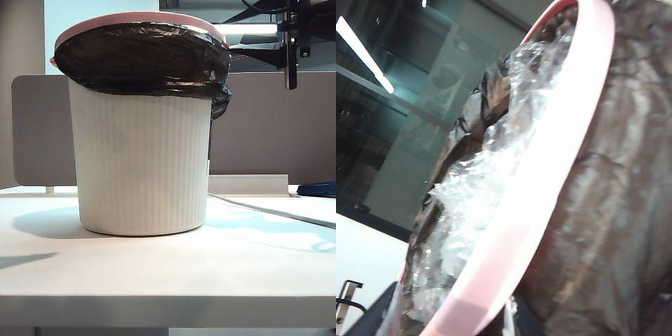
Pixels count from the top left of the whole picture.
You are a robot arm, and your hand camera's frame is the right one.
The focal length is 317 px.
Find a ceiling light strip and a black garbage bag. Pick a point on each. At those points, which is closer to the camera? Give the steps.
Ceiling light strip: at (362, 53), depth ~ 272.7 cm
Black garbage bag: at (624, 203), depth ~ 10.4 cm
Depths: 10.4 < 272.7
Closer: black garbage bag
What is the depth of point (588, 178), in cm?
10.6
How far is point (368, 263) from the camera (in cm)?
103.7
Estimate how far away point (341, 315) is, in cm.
31.1
